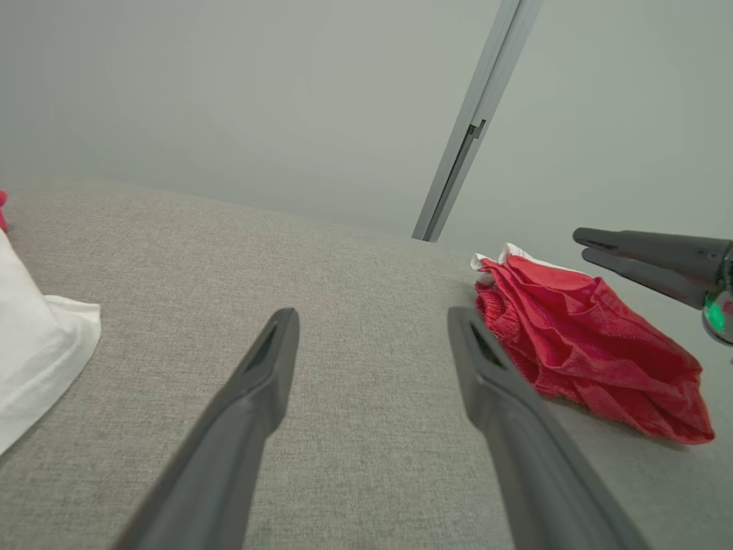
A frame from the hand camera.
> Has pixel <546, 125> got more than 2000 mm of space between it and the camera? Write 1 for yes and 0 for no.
0
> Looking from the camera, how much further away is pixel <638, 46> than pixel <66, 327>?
464 mm.
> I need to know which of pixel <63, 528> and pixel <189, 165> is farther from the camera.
Pixel <189, 165>.
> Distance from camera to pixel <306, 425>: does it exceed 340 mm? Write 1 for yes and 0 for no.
0
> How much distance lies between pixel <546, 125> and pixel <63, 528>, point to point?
827 mm.
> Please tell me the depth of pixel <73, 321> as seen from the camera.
191 mm.
